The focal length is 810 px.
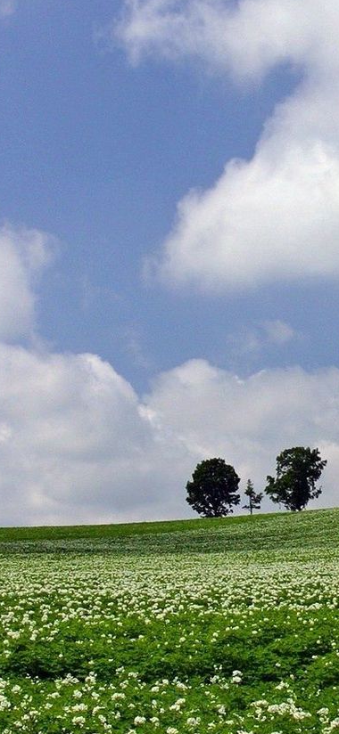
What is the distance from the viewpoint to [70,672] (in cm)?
1529

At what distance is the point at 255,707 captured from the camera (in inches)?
457

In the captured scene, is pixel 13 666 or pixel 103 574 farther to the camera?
pixel 103 574

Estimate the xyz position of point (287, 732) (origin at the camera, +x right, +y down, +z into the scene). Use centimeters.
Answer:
(148, 461, 1013)

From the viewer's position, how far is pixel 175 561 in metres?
49.0

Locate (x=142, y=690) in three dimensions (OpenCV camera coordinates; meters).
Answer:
(-0.43, 5.17, 12.82)

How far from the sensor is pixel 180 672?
14.8m

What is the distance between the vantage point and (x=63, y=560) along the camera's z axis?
5006cm

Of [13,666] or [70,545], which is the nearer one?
[13,666]

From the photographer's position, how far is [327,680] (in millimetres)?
14207

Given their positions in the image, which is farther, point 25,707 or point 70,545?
point 70,545

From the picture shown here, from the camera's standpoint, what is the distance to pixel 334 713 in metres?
11.1

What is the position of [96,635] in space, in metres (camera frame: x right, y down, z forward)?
(-1.60, 5.94, 17.79)

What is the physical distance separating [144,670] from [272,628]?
15.4 ft

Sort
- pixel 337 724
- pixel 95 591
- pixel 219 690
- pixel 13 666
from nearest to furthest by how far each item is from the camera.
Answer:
pixel 337 724 → pixel 219 690 → pixel 13 666 → pixel 95 591

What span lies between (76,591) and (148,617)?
7.26 metres

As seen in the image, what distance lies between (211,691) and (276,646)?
3.77 m

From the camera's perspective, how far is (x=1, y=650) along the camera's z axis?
53.8 feet

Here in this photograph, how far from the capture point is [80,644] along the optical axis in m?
16.7

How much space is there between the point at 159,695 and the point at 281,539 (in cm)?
5616

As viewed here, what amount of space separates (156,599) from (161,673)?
9592 mm

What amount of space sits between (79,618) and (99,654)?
4.25m

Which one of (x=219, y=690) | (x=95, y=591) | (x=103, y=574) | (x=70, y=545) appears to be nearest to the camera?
(x=219, y=690)
